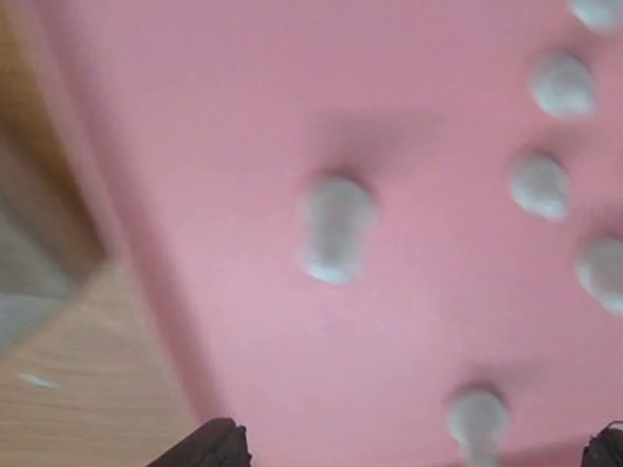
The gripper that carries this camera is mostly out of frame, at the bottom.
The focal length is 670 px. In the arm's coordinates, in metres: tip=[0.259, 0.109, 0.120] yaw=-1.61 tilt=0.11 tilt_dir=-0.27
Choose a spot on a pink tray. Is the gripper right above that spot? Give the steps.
Pink tray: at (262, 4)
Spot straight below the gripper: (414, 216)
Gap right in the image: about -0.040 m
Gap up in the image: about 0.059 m
Image right, in the arm's axes = (cos(yaw), sin(yaw)) = (cos(-1.61), sin(-1.61)) = (-0.039, -0.999)
Image up, in the arm's axes = (-sin(yaw), cos(yaw)) = (0.999, -0.039)
Move = gap right * image right + gap up * image up = -0.040 * (-0.039, -0.999) + 0.059 * (0.999, -0.039) = (0.061, 0.038) m
New position = tip + move = (0.259, 0.109) + (0.061, 0.038) = (0.320, 0.147) m
Length of the move = sqrt(0.061^2 + 0.038^2) = 0.072 m
Lined up (within 0.02 m)? 0.072 >= 0.02, so no
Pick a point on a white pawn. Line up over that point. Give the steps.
White pawn: at (478, 419)
Spot straight below the gripper: (414, 216)
Gap right in the image: about 0.021 m
Gap up in the image: about -0.066 m
Image right, in the arm's axes = (cos(yaw), sin(yaw)) = (cos(-1.61), sin(-1.61)) = (-0.039, -0.999)
Image up, in the arm's axes = (-sin(yaw), cos(yaw)) = (0.999, -0.039)
Move = gap right * image right + gap up * image up = 0.021 * (-0.039, -0.999) + (-0.066) * (0.999, -0.039) = (-0.067, -0.018) m
New position = tip + move = (0.259, 0.109) + (-0.067, -0.018) = (0.192, 0.091) m
Length of the move = sqrt((-0.067)^2 + (-0.018)^2) = 0.069 m
Already lined up (within 0.02 m)? 0.069 >= 0.02, so no
